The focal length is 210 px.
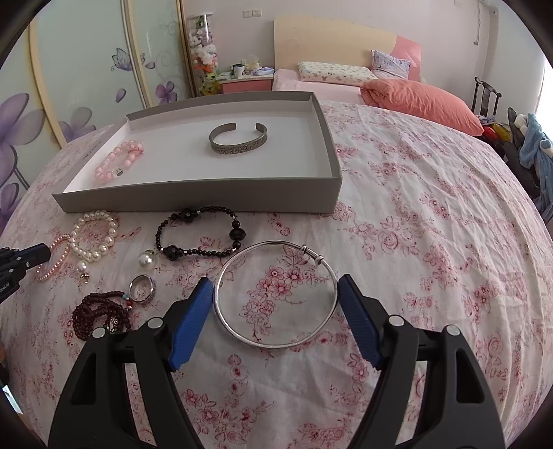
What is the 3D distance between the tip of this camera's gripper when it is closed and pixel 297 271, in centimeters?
1.4

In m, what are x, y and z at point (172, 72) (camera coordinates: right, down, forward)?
(-0.920, -1.346, 1.369)

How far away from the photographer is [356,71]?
4.426ft

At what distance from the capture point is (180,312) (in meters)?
0.081

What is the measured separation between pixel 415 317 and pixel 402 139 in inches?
9.40

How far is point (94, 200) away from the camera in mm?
152

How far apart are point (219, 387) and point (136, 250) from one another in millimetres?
117

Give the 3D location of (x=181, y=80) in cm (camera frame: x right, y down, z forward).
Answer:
(-90.5, -137.8, 155.6)

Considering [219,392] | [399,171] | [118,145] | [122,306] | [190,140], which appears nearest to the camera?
[219,392]

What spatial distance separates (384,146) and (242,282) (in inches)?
8.82

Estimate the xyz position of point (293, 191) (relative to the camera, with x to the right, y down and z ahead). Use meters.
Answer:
(0.012, -0.022, 0.140)

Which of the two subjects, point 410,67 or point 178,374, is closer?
point 178,374

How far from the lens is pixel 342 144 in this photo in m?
0.225

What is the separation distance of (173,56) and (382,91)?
5.733 feet

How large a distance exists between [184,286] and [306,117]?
0.823 ft

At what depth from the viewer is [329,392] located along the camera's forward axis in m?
0.083

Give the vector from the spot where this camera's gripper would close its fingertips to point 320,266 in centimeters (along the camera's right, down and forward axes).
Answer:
(2.7, -1.0, 0.3)

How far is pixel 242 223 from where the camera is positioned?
0.510 feet

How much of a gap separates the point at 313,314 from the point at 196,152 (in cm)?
20.4

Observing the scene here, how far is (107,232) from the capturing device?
0.508 ft

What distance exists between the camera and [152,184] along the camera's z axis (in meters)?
0.136

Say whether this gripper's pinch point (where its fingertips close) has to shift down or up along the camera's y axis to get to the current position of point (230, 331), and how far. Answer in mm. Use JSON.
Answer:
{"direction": "down", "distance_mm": 23}

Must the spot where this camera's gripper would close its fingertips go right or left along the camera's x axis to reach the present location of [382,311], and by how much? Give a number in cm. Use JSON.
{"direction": "right", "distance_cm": 4.5}

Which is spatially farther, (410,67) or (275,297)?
(410,67)

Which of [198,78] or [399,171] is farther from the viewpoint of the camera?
[198,78]

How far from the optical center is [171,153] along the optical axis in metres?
0.223

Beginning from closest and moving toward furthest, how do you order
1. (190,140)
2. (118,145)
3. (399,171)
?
(399,171) < (190,140) < (118,145)
